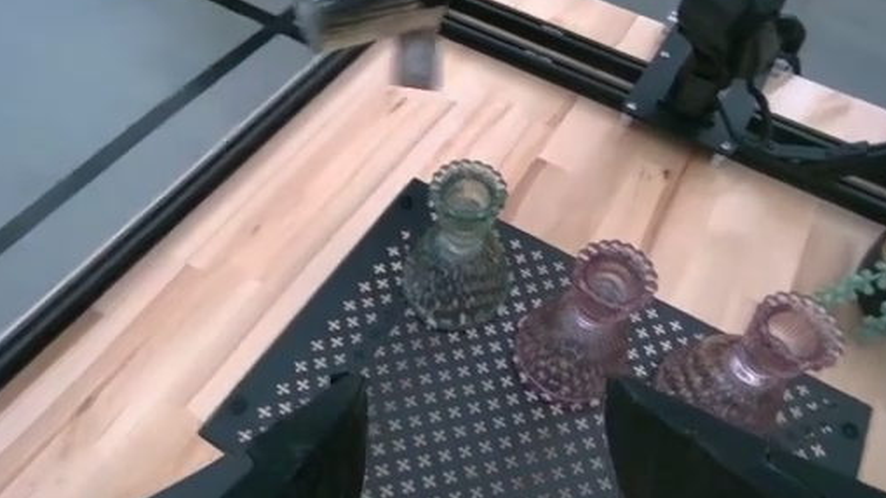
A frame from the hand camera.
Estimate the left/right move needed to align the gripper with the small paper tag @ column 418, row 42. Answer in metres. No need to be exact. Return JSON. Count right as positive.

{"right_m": -0.03}

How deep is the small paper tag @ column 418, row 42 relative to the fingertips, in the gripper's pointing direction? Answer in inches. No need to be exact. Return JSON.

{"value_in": 13}

